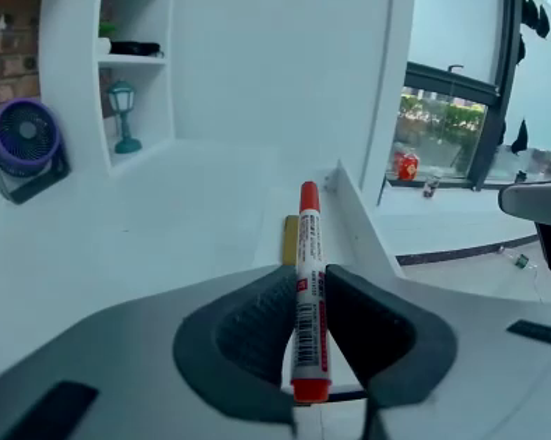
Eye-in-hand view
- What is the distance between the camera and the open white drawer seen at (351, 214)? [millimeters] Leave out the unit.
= 478
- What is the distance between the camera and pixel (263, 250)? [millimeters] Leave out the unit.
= 453
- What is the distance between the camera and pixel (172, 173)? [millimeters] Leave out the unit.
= 447
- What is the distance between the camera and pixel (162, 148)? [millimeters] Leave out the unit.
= 565
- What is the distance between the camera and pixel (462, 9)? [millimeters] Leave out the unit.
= 482
